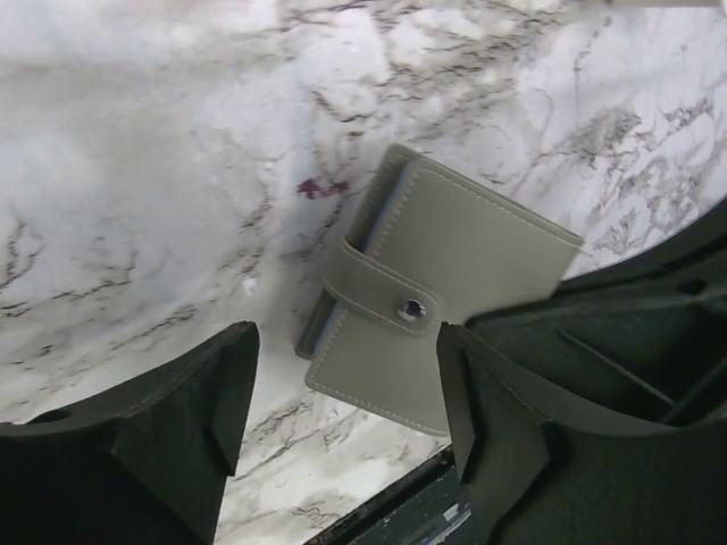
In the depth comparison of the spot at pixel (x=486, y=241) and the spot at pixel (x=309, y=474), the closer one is the spot at pixel (x=486, y=241).
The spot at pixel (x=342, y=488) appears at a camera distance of 26.8 cm.
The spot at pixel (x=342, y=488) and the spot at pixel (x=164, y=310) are 16.6 cm apart.
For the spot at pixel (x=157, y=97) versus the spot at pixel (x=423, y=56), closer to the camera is the spot at pixel (x=157, y=97).
